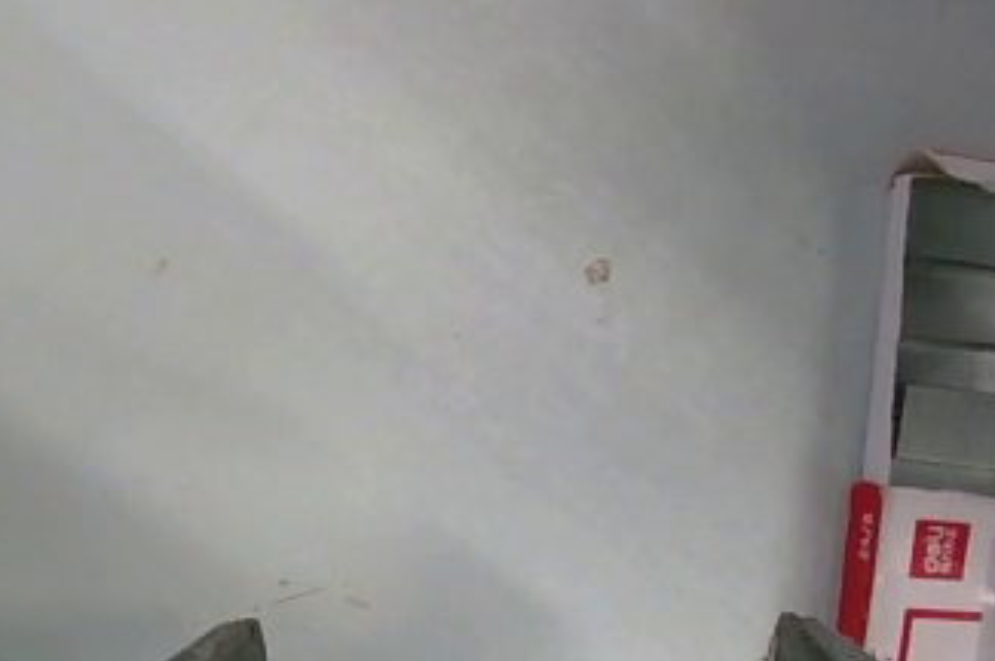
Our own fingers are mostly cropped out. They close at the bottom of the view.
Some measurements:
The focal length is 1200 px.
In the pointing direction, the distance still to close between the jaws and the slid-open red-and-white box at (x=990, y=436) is 0.06 meters.
